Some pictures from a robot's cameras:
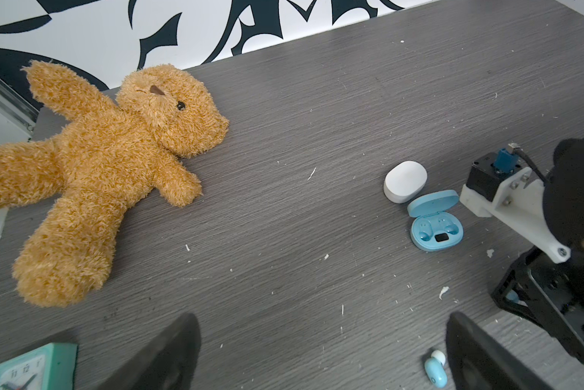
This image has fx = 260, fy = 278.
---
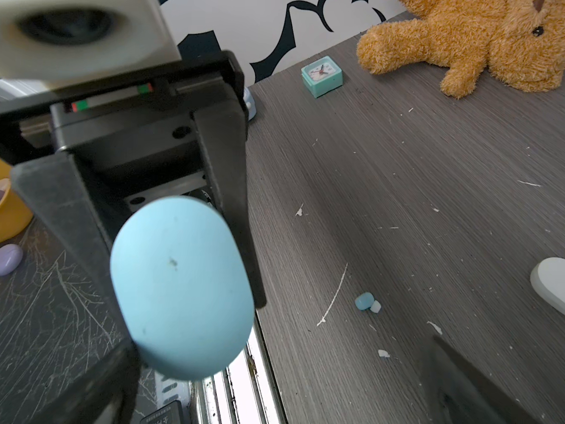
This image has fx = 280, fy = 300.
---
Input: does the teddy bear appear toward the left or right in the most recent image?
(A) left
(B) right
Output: B
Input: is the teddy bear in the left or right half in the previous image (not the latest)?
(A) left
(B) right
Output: A
